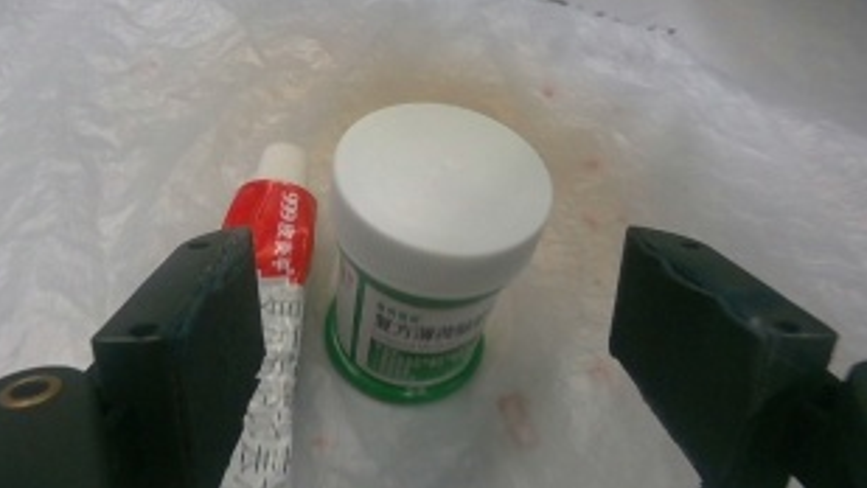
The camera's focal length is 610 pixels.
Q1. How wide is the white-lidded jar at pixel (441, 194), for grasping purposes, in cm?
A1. 3.3 centimeters, roughly.

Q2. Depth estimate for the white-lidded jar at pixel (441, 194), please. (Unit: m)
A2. Somewhere near 0.106 meters.

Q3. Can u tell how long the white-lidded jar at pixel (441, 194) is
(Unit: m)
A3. Roughly 0.063 meters at its longest.

